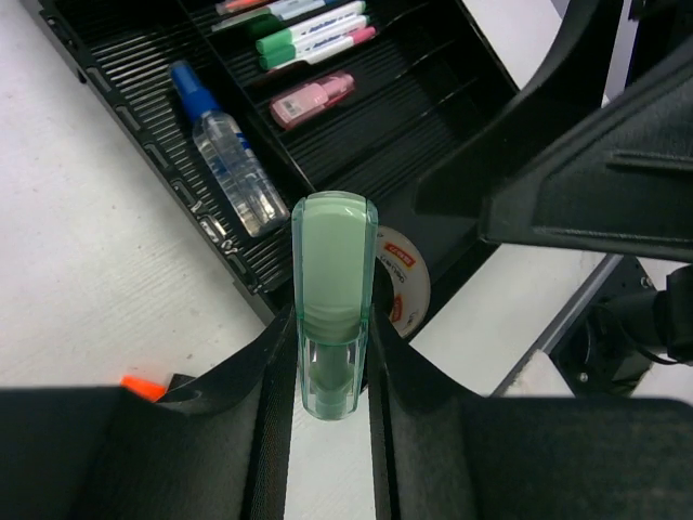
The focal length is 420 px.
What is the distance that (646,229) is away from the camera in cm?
10.9

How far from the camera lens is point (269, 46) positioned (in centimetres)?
33.9

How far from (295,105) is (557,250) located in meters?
0.318

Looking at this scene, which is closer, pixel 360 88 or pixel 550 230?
pixel 550 230

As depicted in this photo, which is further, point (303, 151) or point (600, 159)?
point (303, 151)

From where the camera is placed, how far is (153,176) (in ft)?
0.962

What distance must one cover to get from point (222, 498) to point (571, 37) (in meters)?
0.194

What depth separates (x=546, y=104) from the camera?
0.164 meters

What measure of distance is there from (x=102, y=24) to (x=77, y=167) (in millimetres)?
97

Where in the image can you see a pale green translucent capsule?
(332,281)

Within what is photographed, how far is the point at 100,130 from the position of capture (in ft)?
0.932

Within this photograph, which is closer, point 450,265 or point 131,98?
point 131,98

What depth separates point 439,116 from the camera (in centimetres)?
41.4

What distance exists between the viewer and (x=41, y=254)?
10.06 inches

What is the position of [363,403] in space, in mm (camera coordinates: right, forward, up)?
(8, 330, -110)

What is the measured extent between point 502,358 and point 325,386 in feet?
0.975

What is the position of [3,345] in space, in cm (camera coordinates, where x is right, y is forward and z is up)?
(-20.0, 23.9, -4.7)

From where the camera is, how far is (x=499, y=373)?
39.3 centimetres
